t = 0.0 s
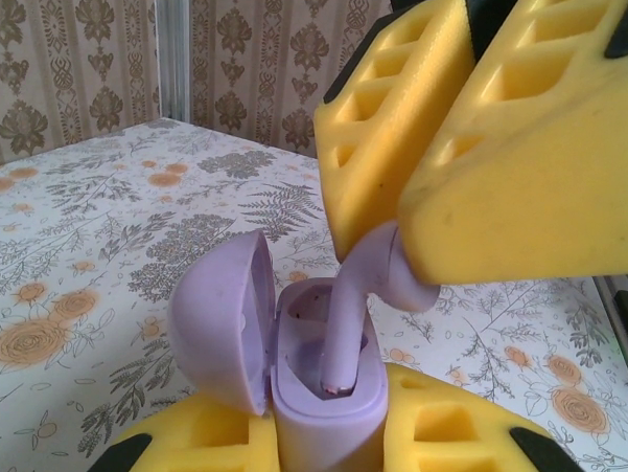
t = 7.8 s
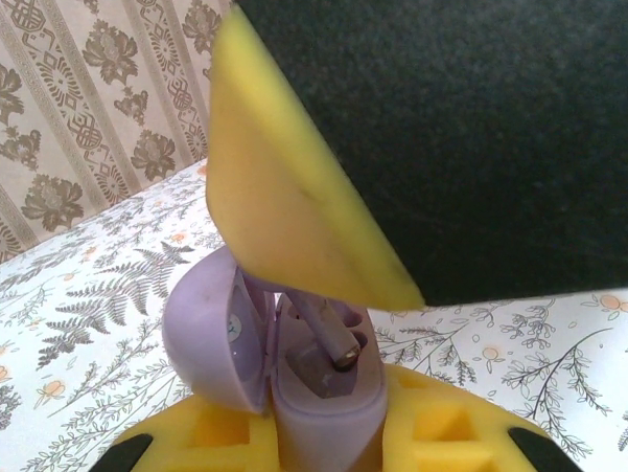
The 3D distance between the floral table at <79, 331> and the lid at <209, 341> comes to 327 mm.
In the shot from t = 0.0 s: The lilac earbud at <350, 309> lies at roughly 65 mm from the camera.
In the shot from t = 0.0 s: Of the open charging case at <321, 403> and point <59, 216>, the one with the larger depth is point <59, 216>.
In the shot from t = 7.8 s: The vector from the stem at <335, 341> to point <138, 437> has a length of 36 mm.
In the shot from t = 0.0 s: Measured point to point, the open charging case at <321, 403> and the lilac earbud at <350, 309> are 15 mm apart.
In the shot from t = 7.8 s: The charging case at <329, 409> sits 63 mm from the camera.
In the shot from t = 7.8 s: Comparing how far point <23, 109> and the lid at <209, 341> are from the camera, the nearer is the lid at <209, 341>.
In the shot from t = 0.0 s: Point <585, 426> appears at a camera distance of 286 mm.
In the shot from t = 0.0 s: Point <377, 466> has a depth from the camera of 68 mm.
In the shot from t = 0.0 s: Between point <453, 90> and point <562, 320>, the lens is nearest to point <453, 90>.
